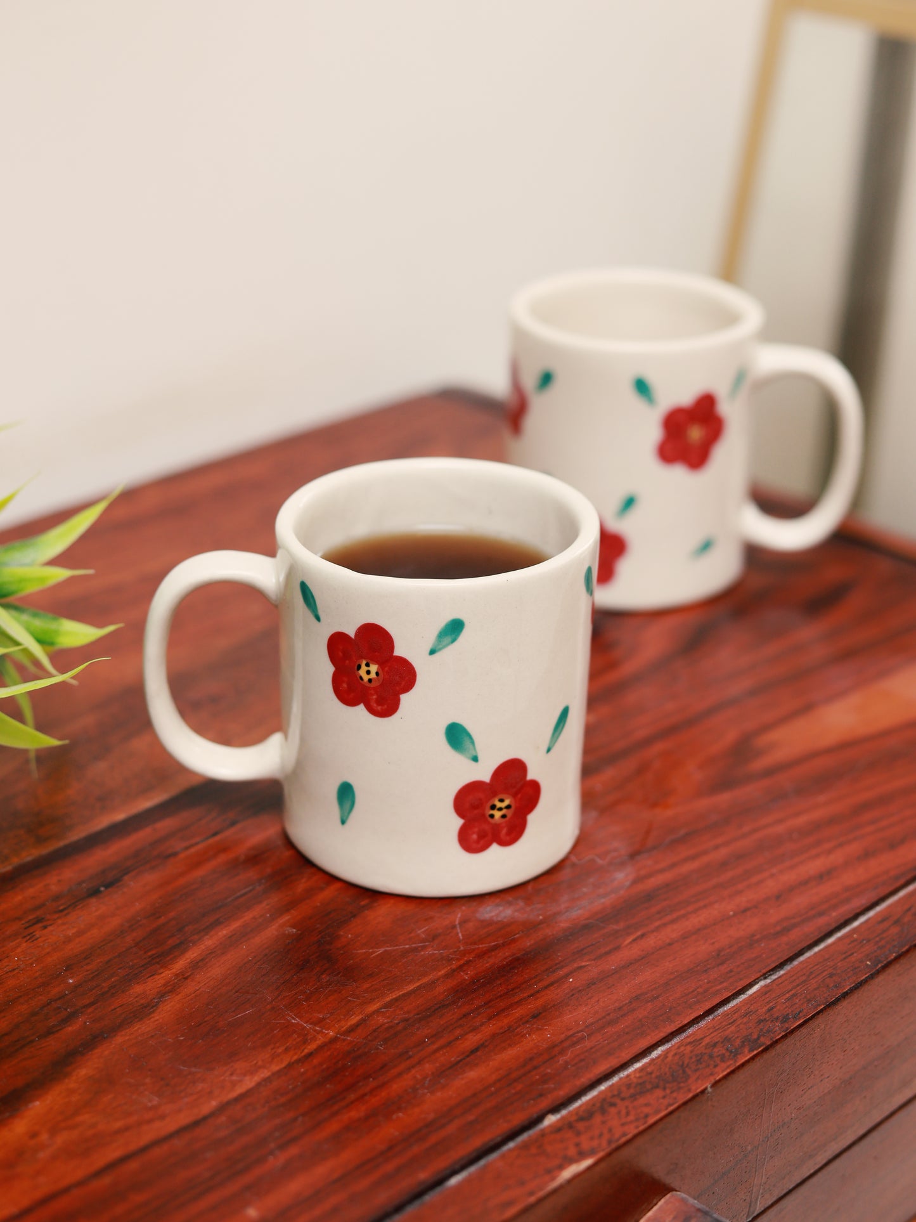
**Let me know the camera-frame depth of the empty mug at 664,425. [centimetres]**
Around 63.0 centimetres

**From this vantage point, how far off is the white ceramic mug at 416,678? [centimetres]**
Around 49.0 centimetres

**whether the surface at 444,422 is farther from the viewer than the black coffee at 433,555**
Yes

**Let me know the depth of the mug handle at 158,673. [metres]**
Around 0.522 metres

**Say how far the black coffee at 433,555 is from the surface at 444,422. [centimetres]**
Around 25.7 centimetres

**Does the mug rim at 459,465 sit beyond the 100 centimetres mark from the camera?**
No

